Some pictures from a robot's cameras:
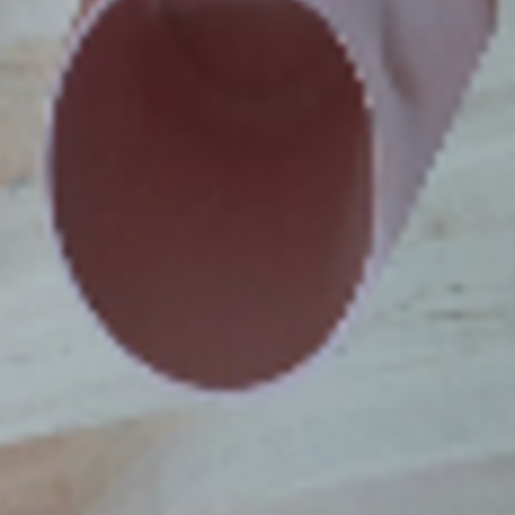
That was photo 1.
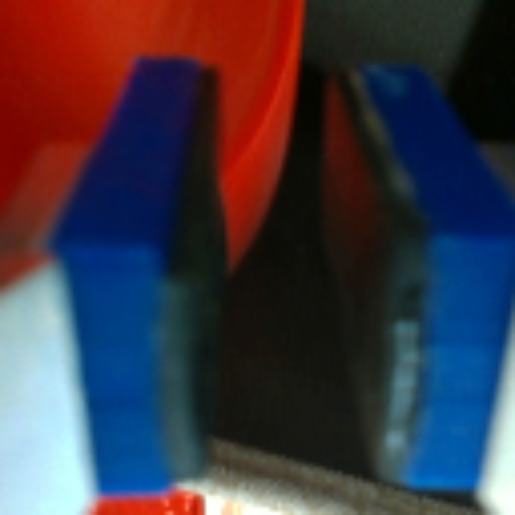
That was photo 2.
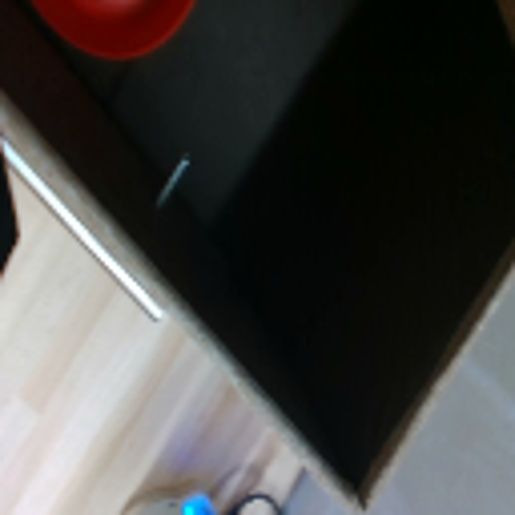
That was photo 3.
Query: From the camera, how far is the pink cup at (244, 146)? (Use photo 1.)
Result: 32.5 cm.
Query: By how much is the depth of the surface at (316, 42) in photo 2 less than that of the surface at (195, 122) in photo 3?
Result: 11.0 cm.
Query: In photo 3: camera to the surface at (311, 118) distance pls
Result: 39.7 cm.
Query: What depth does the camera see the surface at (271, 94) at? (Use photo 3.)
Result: 39.0 cm.
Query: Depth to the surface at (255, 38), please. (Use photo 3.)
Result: 37.7 cm.
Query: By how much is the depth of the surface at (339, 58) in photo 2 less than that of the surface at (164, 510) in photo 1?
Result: 13.3 cm.
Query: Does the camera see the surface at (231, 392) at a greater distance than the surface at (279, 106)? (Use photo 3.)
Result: Yes.
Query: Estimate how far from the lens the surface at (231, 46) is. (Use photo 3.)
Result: 37.3 cm.
